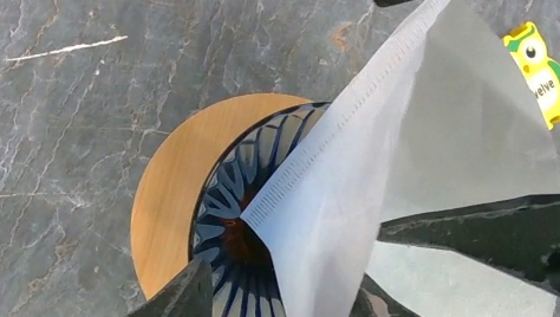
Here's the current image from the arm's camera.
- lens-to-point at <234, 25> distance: 32.7 cm
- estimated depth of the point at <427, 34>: 13.1 cm
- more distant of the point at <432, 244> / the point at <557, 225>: the point at <432, 244>
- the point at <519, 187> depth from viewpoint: 14.3 cm
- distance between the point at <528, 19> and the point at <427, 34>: 29.4 cm
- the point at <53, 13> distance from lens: 30.4 cm
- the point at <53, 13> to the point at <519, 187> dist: 27.1 cm
